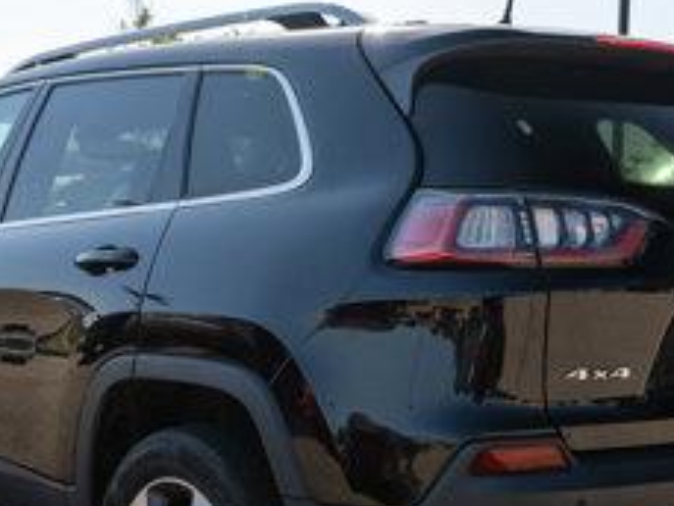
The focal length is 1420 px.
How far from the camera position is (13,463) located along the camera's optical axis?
4146mm

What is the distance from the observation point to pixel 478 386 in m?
2.92

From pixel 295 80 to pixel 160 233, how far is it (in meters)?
0.52

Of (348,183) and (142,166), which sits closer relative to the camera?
(348,183)

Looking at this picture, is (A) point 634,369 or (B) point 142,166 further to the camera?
(B) point 142,166

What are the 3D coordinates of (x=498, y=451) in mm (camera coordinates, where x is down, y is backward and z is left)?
(405, -2875, -329)

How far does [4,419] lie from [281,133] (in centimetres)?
136

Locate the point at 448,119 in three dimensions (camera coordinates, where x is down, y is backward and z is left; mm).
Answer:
(-296, -3176, -248)

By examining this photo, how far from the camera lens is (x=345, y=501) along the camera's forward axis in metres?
3.02

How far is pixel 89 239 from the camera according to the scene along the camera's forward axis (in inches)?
152

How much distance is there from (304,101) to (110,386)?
0.90 m

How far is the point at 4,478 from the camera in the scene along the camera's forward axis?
4190 mm

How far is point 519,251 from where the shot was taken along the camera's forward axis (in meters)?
2.97

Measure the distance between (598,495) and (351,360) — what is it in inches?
23.1

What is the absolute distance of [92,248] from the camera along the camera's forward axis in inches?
150

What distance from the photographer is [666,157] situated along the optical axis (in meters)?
3.41

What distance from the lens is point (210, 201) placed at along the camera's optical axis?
353cm

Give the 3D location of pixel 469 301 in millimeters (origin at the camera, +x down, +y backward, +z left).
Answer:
(101, -2923, -272)

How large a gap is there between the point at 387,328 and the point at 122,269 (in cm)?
97

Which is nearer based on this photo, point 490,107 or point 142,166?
point 490,107

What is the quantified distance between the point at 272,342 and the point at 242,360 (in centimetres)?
11
